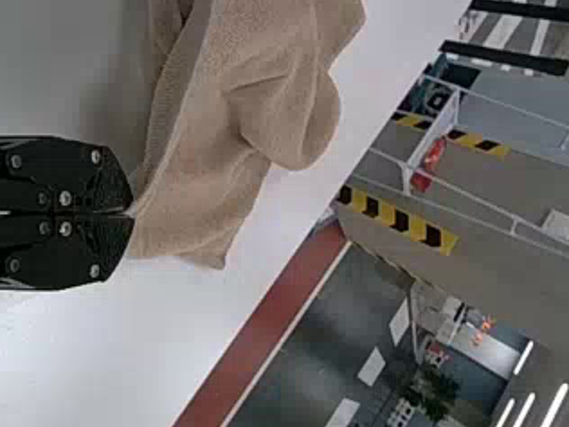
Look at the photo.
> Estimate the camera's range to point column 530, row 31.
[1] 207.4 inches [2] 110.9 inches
1
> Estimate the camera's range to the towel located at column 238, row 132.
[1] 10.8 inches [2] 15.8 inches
2
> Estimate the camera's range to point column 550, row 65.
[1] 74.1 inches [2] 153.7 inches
1
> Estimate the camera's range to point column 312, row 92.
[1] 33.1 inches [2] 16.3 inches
2
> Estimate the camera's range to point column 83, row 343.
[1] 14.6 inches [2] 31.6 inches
1
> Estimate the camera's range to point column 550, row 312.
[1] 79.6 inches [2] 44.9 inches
1
